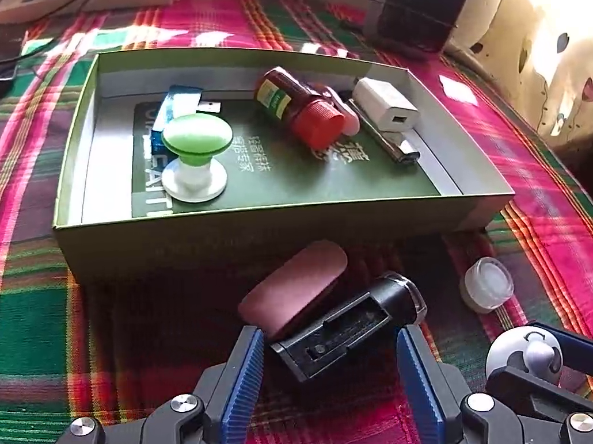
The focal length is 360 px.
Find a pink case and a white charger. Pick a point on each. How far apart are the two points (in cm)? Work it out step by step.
Pink case: at (302, 282), depth ≈ 13.4 cm
White charger: at (392, 113), depth ≈ 22.6 cm
Gap across the image ≈ 11.5 cm
Depth gap = 22.6 − 13.4 = 9.2 cm
Straight-line distance = √(gap across the image² + depth gap²) = √(11.5² + 9.2²) = 14.7 cm
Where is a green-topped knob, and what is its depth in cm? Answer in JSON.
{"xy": [200, 136], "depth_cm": 14.7}
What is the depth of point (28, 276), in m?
0.113
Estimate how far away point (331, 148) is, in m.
0.225
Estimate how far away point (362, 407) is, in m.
0.131
